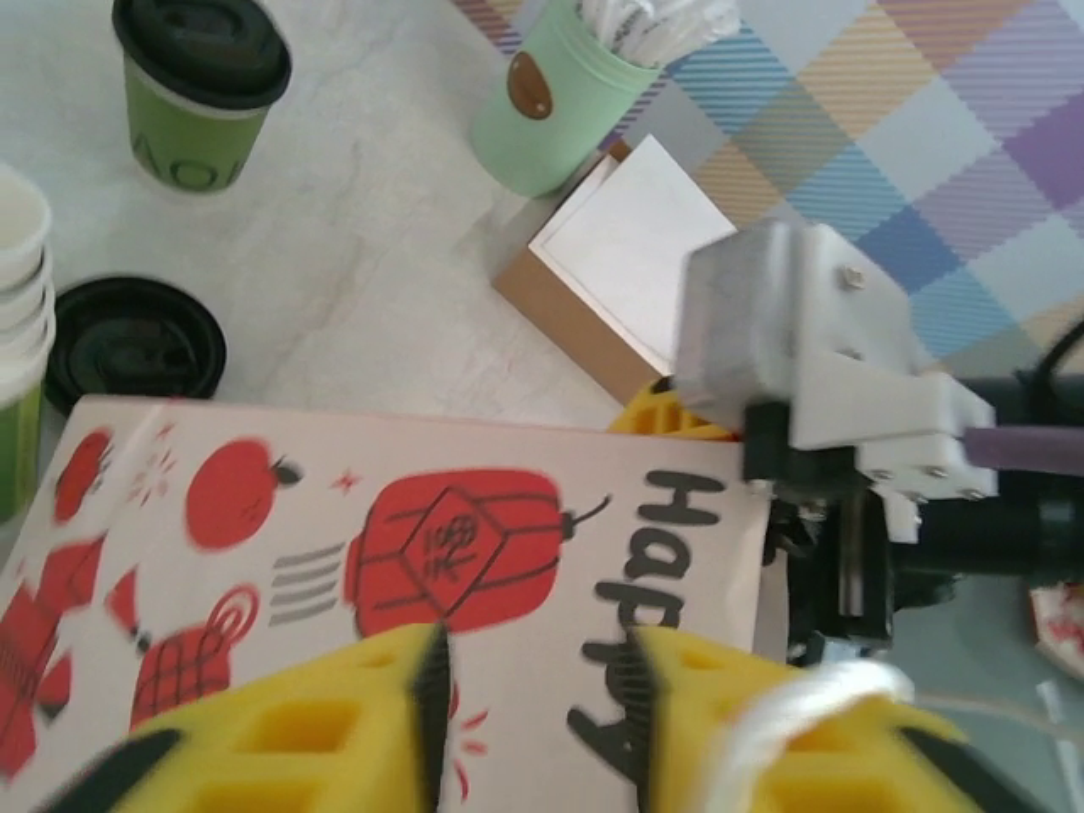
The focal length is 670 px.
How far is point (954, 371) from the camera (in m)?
0.76
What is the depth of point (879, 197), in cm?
67.8
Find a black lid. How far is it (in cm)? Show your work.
Location: (215, 51)
Edges: (127, 55), (288, 55)
Size in pixels = 288 - 127 = 161 px
Real size ≈ 8.2 cm
Distance from the camera = focal length × real size / size in pixels = 670 × 8.2 / 161 = 34.1 cm
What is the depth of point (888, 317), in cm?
14.7
